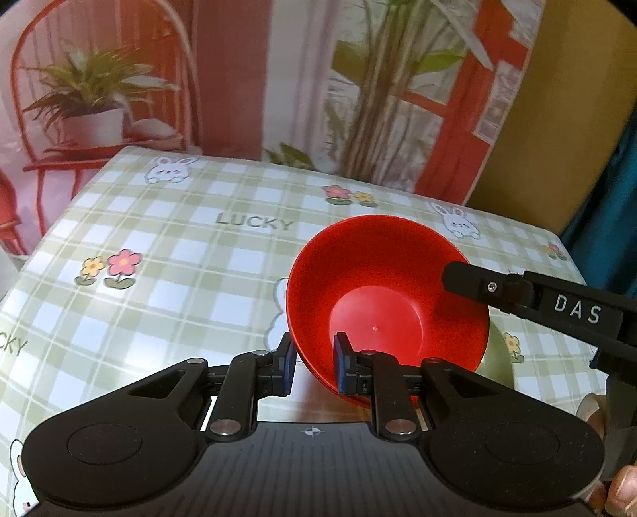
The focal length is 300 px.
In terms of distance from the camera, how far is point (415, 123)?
15.54 inches

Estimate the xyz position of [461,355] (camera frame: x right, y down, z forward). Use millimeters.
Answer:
(87, 53, 159)

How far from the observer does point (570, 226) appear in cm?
48.7

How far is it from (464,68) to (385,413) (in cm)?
44.6

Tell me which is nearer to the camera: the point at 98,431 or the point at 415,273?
the point at 98,431

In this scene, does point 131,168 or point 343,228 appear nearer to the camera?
point 343,228

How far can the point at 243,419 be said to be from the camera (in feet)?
0.203

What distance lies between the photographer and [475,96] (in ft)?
1.124

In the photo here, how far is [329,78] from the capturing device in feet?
1.153

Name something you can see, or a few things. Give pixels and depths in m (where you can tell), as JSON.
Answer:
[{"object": "checked tablecloth", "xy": [167, 271], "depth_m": 0.262}, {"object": "red bowl", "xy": [382, 294], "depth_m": 0.204}, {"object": "green plate", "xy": [497, 361]}]

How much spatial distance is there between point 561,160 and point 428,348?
49.3 cm

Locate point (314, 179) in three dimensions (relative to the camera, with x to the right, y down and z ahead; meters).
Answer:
(-0.003, -0.128, 0.419)

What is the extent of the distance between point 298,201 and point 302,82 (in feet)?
0.575

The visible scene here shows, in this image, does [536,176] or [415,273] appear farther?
[536,176]

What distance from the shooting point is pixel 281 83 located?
1.176 ft

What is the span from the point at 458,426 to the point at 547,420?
2.5cm

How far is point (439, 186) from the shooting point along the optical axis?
476mm

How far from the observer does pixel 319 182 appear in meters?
0.417
